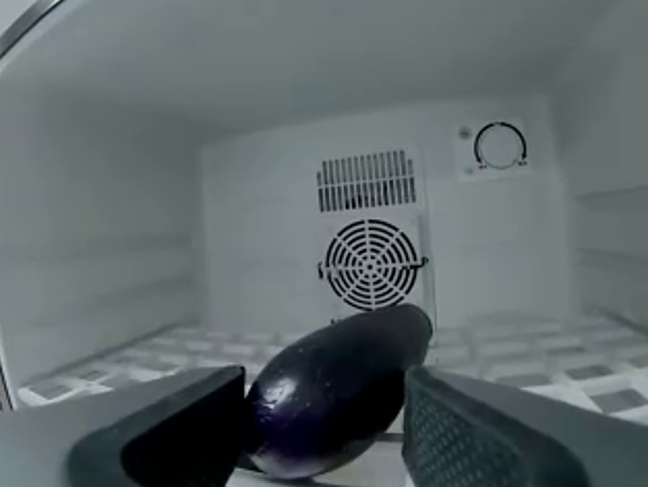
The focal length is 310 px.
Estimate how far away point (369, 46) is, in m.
0.17
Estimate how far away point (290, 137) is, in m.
0.29
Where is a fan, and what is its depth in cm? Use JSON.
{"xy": [371, 260], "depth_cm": 26.3}
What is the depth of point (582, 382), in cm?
11.0
